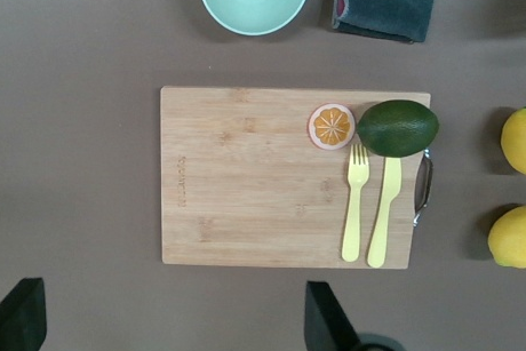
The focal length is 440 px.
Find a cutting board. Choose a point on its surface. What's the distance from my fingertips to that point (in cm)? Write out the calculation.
Where the fingertips would meet: at (179, 292), depth: about 16.4 cm
Cutting board: at (255, 197), depth: about 56.9 cm
Ahead = object depth - fingertip depth = 56.9 - 16.4 = 40.5 cm
Right of the fingertips: about 7.1 cm
Down from the fingertips: about 2.5 cm
Straight-line distance = sqrt(ahead^2 + right^2 + down^2) = sqrt(40.5^2 + 7.1^2 + 2.5^2) = 41.2 cm
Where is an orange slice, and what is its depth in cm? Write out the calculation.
Position in the image: (332, 126)
Opposite edges: (331, 104), (331, 149)
Apparent span = 149 - 104 = 45 px
True span: about 5.5 cm
Depth = focal length * true span / apparent span = 440 * 5.5 / 45 = 53.8 cm
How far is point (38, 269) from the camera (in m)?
0.613
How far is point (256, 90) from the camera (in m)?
0.539
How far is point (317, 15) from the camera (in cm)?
52.9
